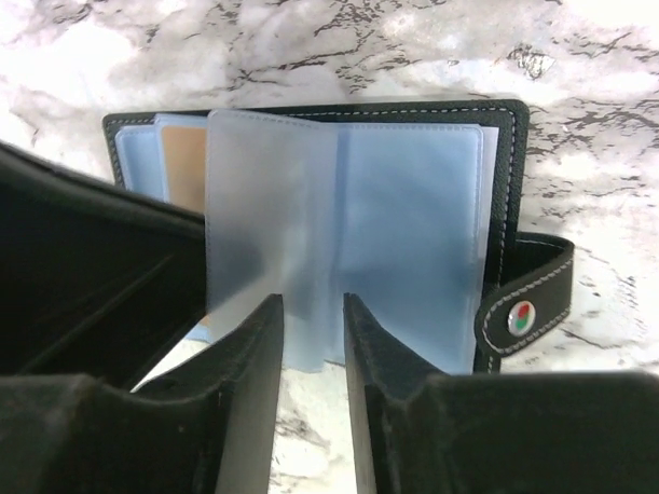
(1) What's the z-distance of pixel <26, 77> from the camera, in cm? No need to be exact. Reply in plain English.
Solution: The camera sees pixel <26, 77> at a depth of 19 cm.
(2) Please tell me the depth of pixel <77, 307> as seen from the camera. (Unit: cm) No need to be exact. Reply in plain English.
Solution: The camera is separated from pixel <77, 307> by 10 cm.
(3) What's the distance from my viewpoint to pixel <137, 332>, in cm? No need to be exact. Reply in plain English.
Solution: The distance between the lens and pixel <137, 332> is 12 cm.
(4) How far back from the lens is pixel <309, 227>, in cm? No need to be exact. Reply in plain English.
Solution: The z-distance from the camera to pixel <309, 227> is 14 cm.
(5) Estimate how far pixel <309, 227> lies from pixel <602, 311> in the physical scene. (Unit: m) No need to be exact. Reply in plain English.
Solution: Measured point to point, pixel <602, 311> and pixel <309, 227> are 0.10 m apart.
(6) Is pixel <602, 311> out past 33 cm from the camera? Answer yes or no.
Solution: no
